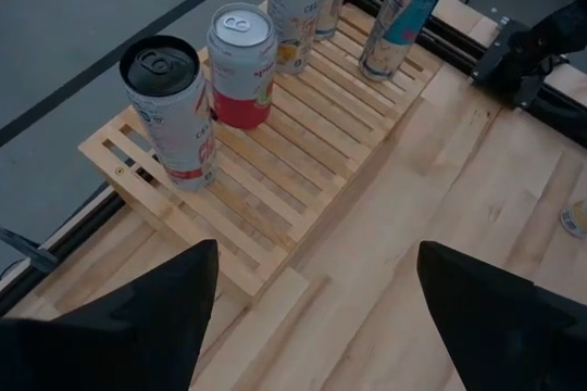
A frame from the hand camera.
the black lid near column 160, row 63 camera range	247 millimeters
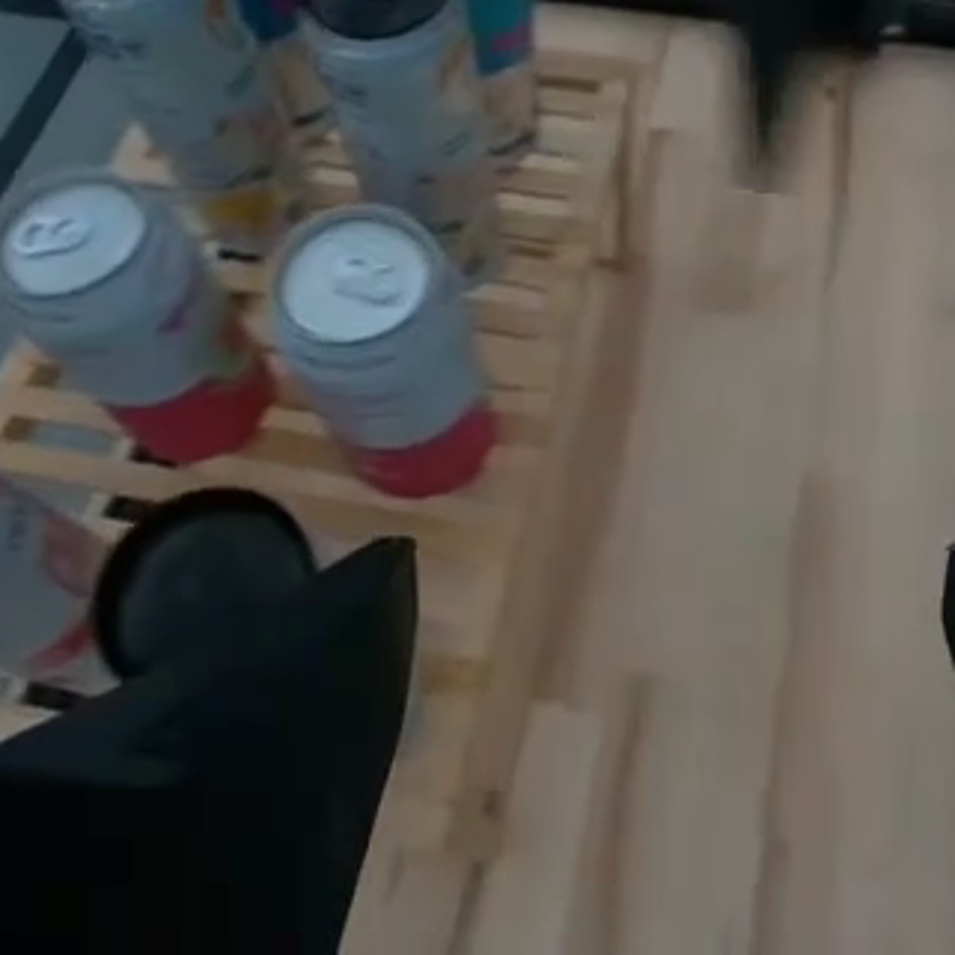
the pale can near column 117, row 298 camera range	319 millimeters
